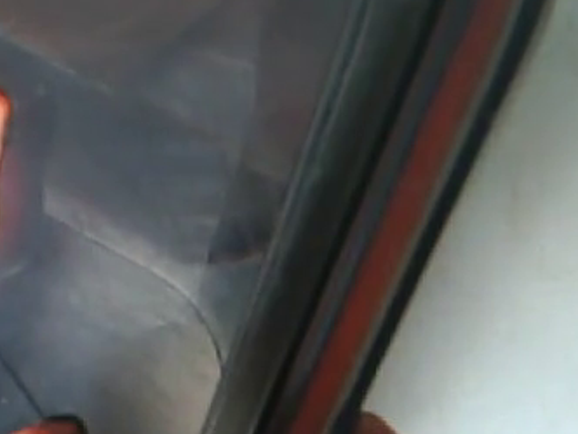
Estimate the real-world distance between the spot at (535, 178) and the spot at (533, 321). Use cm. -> 2.8 cm
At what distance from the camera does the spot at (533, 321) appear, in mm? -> 176 mm
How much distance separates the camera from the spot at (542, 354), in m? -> 0.176 m
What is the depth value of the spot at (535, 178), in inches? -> 6.8 in
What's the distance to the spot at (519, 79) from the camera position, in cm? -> 17.1 cm
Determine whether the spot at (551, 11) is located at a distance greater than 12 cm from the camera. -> Yes
